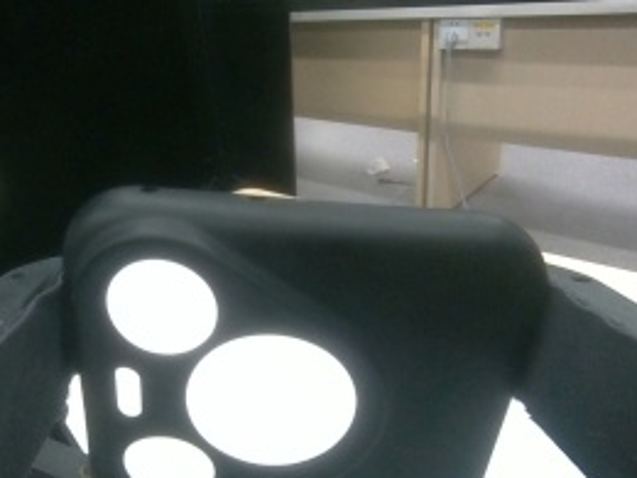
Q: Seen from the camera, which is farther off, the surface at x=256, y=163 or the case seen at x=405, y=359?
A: I'd go with the surface at x=256, y=163.
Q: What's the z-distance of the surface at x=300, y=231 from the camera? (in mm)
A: About 84 millimetres from the camera.
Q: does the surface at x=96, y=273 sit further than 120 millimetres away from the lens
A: No.
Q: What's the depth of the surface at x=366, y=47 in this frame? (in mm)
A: Maybe 1728 millimetres.
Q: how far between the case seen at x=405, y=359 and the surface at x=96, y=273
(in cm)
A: About 5.2 centimetres apart.
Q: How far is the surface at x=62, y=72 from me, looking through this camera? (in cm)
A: Roughly 120.7 centimetres from the viewpoint.
